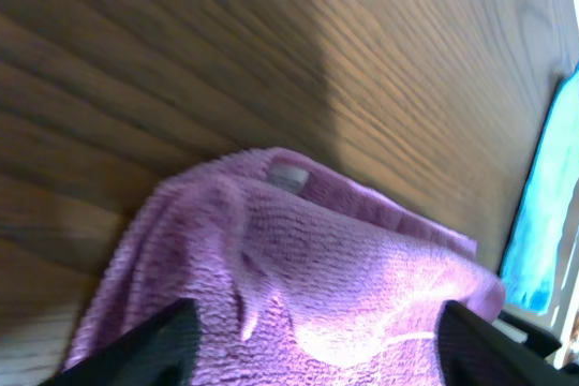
how do i move the hand so it points straight at the white tag at 286,176, left/right and up/down
Answer in cm. No need to be exact. Spell it out. Left by one centimetre, then up by two centimetres
how far till the fingertips are even with the white tag at 286,176
Answer in cm. No need to be exact. Spell it out. Six centimetres
